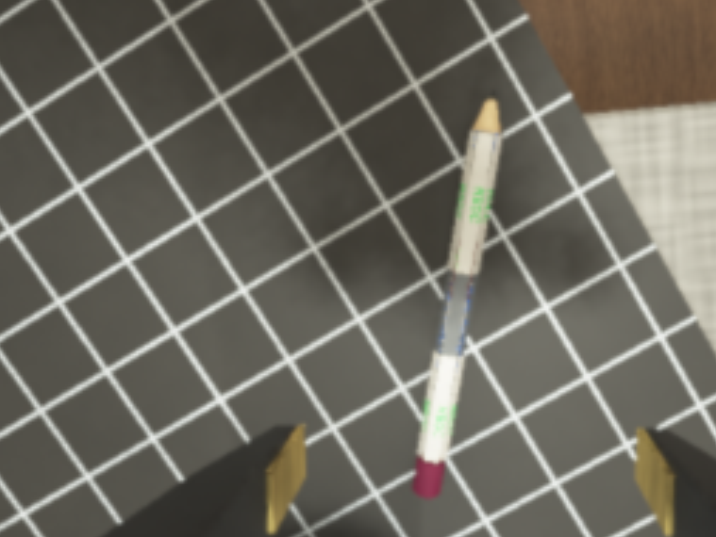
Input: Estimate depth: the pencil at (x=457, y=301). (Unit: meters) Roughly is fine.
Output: 0.23m
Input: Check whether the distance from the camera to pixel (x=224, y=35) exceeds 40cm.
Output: nope
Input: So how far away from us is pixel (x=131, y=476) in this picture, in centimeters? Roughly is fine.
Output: 28cm
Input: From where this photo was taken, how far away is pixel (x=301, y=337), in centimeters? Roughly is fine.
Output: 25cm
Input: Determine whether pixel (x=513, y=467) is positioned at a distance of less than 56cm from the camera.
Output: yep
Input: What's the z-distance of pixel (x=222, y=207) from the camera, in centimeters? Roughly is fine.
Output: 25cm
